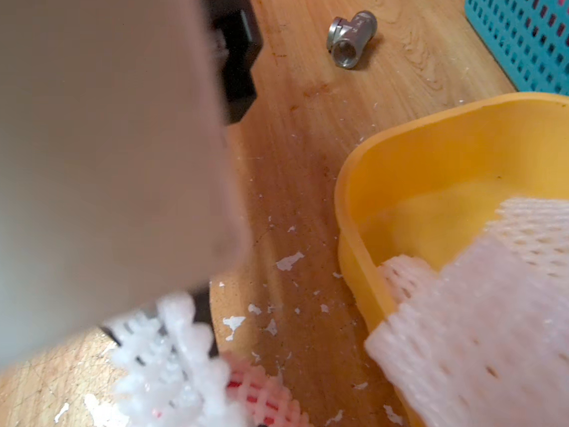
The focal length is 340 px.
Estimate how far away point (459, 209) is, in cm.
23.2
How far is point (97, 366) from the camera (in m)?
0.21
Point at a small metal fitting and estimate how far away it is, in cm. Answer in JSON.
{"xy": [350, 34], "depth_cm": 32.6}
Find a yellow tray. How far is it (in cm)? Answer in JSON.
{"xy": [426, 179], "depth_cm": 23.8}
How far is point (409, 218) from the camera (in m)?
0.24
